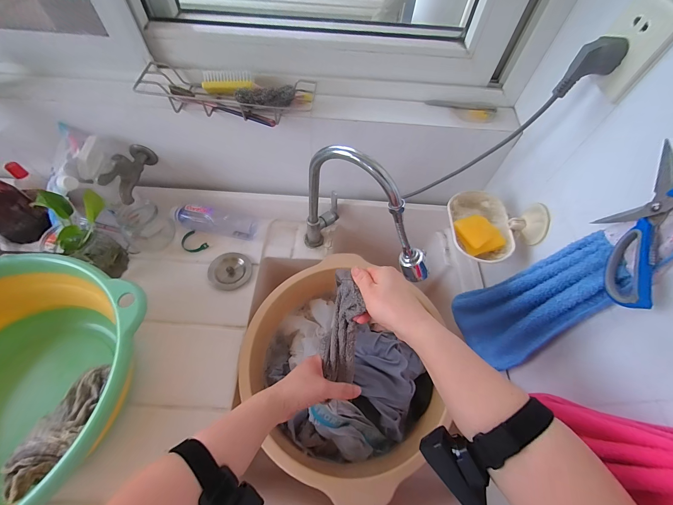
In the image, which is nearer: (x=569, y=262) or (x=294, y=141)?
(x=569, y=262)

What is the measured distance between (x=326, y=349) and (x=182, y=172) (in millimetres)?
508

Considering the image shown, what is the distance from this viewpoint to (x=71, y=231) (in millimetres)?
504

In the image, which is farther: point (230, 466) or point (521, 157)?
point (521, 157)

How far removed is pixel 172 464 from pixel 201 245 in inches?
16.99

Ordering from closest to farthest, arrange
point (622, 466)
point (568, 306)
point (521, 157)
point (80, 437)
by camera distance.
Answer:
point (622, 466) < point (80, 437) < point (568, 306) < point (521, 157)

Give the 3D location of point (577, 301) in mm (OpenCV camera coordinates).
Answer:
(299, 61, 351)

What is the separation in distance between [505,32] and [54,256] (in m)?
0.788

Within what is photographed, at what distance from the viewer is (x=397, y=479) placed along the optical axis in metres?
0.405

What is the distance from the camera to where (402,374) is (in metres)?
0.494

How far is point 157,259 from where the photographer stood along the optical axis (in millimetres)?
601

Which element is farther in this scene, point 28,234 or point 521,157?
point 28,234

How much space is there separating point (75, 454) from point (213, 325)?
0.255m

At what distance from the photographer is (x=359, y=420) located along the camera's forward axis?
0.501 meters

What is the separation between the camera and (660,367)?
0.283 metres

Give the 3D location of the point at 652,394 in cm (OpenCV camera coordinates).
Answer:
(32.1, 14.5, 28.8)

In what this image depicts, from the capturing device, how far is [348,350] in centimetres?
42.5

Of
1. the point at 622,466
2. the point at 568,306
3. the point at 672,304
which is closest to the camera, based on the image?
the point at 622,466

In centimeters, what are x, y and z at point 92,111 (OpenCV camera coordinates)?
(-45.5, -26.2, 52.5)

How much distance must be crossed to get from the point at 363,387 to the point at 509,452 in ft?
0.953

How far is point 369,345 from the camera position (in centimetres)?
54.2

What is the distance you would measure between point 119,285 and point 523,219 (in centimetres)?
63.1

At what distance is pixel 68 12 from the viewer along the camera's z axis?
0.729 m
